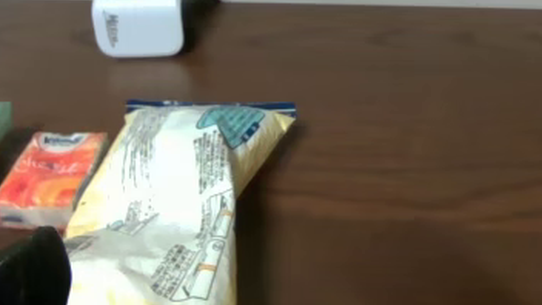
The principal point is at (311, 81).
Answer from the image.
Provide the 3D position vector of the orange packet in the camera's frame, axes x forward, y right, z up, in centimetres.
[33.1, -16.8, -5.3]
